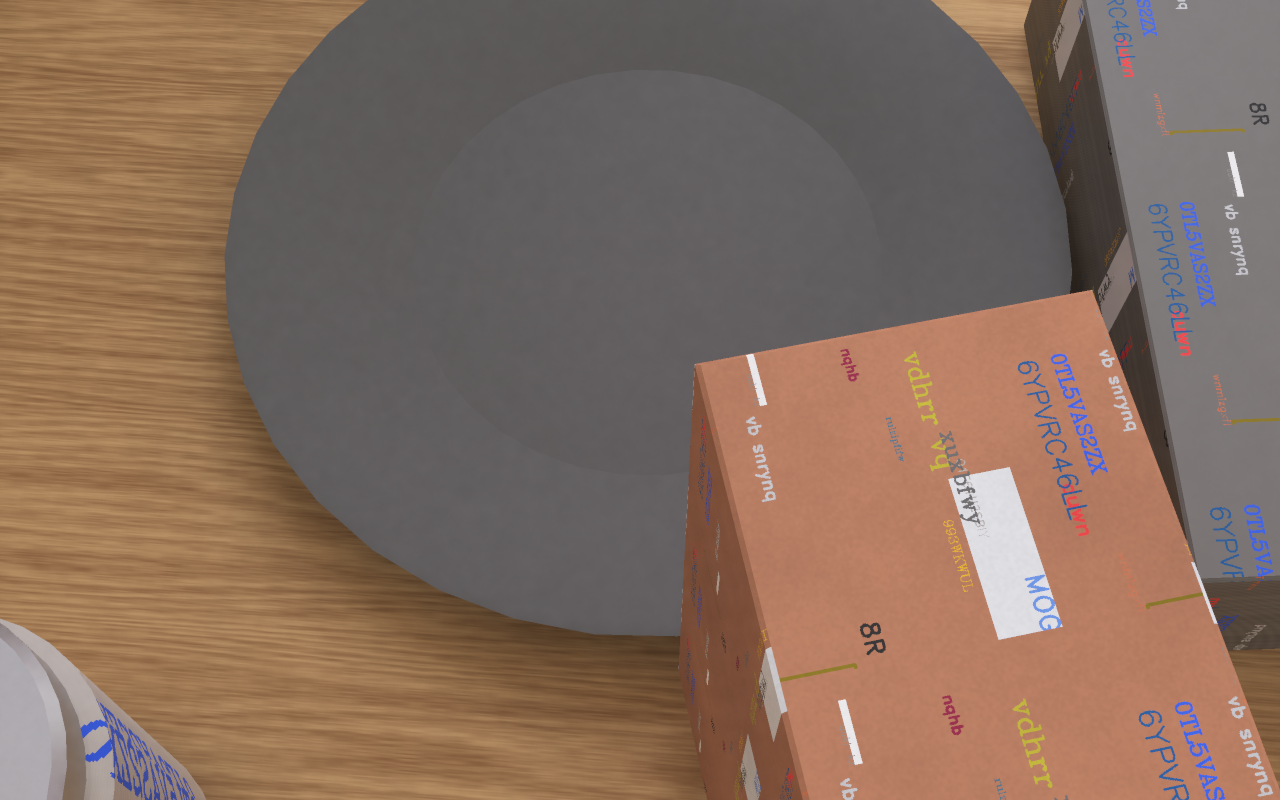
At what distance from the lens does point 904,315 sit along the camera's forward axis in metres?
0.444

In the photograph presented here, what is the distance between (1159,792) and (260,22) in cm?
36.8

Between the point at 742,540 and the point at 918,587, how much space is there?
0.027 meters

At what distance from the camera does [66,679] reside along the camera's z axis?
1.021 ft

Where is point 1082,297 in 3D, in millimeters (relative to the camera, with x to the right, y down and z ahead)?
(70, -16, 261)

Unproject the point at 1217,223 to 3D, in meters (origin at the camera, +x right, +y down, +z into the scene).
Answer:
(0.141, -0.043, 0.400)

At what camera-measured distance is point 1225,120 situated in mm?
414

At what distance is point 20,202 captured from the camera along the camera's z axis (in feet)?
1.538

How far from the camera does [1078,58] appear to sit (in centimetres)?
43.7

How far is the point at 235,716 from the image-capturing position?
40.3 cm

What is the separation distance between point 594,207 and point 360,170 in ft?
0.217

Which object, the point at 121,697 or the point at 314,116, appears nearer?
the point at 121,697

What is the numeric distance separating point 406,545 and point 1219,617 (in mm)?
194

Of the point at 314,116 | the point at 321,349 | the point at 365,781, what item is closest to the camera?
the point at 365,781

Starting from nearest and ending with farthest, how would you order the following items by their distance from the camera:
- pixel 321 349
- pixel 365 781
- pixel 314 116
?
1. pixel 365 781
2. pixel 321 349
3. pixel 314 116

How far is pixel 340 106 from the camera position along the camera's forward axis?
465 millimetres

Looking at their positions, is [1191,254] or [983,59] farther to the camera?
[983,59]

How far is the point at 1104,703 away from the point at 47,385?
31.2 cm

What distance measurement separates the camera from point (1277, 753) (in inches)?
15.66

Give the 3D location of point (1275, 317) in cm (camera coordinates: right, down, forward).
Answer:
(15.0, -2.0, 38.9)

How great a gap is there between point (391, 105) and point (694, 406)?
0.232 meters

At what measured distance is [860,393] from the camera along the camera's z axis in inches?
10.00

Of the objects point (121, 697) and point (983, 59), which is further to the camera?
point (983, 59)
